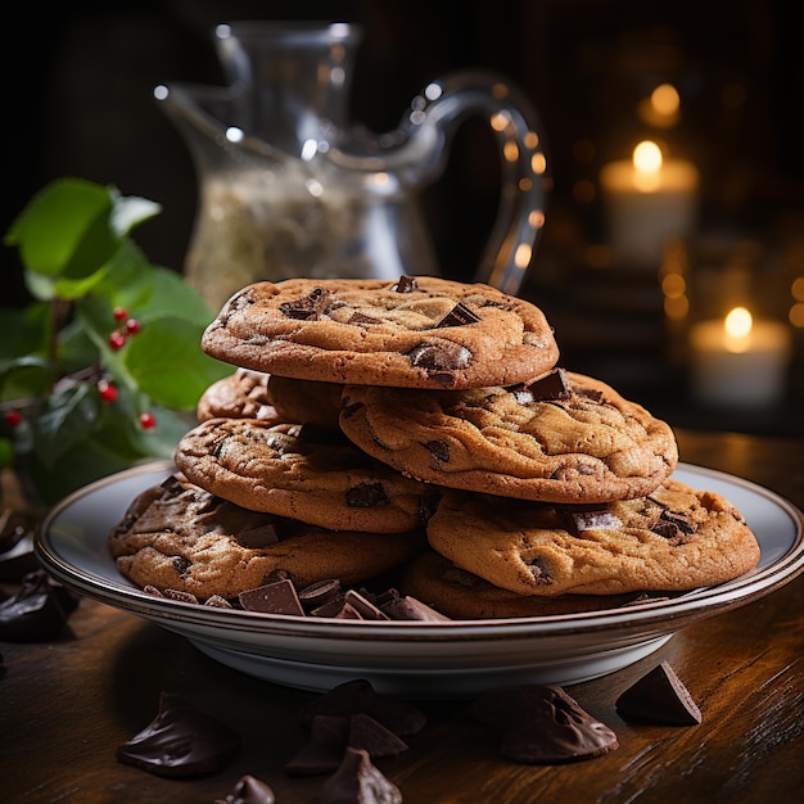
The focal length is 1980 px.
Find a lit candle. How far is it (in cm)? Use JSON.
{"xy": [647, 204], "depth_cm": 128.7}
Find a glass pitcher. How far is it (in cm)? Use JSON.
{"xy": [335, 165], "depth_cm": 75.2}
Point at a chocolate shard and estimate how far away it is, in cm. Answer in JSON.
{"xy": [543, 726], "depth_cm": 48.5}
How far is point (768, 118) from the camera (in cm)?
135.2
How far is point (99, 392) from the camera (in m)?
0.66
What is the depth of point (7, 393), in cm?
69.4
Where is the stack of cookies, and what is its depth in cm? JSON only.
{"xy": [423, 461], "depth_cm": 51.4}
